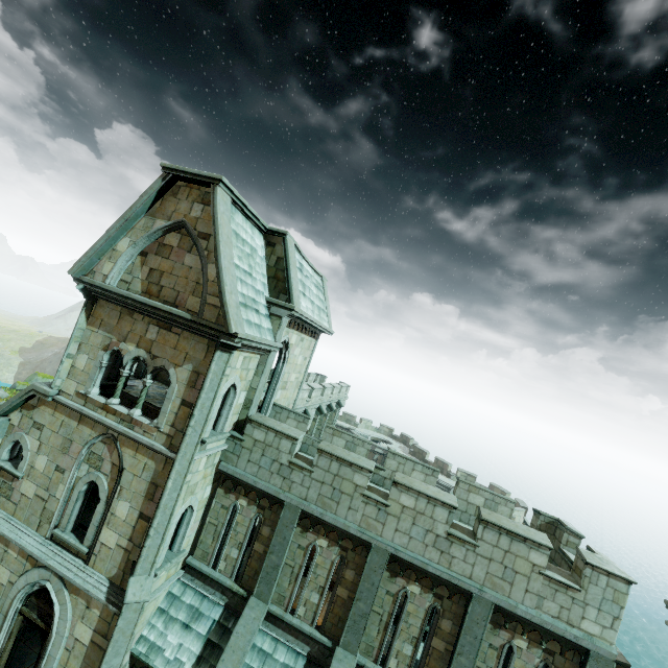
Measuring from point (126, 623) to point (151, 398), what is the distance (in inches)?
298

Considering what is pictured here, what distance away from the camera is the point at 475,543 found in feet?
33.5

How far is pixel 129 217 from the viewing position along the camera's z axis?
11.1m

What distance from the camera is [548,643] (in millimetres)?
9680

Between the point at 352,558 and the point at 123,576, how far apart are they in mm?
7081

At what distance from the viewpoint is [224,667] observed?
1017 cm

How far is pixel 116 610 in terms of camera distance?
9.67 meters

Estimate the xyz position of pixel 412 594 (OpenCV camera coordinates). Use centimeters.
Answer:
(250, 828, 1062)

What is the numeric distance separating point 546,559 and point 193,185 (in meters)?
16.0

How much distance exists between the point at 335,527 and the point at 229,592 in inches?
182

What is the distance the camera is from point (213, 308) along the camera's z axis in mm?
10375

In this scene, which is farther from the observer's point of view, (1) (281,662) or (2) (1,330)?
(2) (1,330)

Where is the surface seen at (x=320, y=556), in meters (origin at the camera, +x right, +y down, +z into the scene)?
(-0.44, 7.59, 11.38)

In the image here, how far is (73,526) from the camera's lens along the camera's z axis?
36.2 feet

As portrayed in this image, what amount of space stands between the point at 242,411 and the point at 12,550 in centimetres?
833

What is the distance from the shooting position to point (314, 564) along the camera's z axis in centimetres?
1138

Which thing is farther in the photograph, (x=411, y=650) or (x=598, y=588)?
(x=411, y=650)

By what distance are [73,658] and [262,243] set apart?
48.1 ft

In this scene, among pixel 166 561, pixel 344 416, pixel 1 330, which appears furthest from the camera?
pixel 1 330

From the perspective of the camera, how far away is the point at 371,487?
37.9ft

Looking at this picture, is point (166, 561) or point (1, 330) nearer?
point (166, 561)

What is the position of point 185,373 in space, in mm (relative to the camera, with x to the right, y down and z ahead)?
(-4749, 1250, 10664)

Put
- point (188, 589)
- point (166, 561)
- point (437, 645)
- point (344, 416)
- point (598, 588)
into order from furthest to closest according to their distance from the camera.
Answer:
1. point (344, 416)
2. point (188, 589)
3. point (166, 561)
4. point (437, 645)
5. point (598, 588)
